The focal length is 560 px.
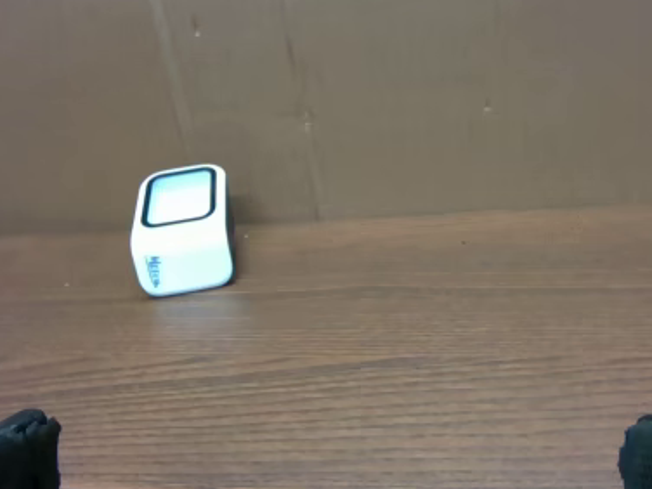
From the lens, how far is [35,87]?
2.214ft

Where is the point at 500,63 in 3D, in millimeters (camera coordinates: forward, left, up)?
(538, -171, 177)

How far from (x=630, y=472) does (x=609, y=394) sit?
284mm

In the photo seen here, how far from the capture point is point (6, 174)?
744 mm

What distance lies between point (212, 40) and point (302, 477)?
1.494 feet

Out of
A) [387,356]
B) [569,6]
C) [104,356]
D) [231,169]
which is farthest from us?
[231,169]

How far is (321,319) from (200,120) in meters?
0.30

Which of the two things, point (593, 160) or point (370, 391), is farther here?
point (593, 160)

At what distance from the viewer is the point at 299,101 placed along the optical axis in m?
0.60

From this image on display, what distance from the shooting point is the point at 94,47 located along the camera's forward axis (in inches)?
24.91

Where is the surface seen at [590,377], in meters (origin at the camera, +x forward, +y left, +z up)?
(0.357, -0.172, -0.086)

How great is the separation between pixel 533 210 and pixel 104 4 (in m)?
0.51

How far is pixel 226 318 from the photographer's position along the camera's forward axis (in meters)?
0.49

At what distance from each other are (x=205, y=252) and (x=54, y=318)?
15.7 cm

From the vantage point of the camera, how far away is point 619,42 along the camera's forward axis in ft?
1.66

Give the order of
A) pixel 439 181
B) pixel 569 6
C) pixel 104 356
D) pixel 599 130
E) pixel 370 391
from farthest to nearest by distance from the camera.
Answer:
pixel 439 181 → pixel 599 130 → pixel 569 6 → pixel 104 356 → pixel 370 391

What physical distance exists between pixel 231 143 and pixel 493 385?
1.352 feet

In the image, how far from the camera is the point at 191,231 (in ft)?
1.73

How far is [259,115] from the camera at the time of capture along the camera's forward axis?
62.2 centimetres

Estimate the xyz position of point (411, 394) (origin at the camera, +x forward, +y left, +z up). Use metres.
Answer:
(0.370, -0.057, -0.099)

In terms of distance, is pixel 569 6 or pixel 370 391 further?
pixel 569 6

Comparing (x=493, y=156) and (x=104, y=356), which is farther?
(x=493, y=156)

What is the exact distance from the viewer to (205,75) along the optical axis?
616 millimetres
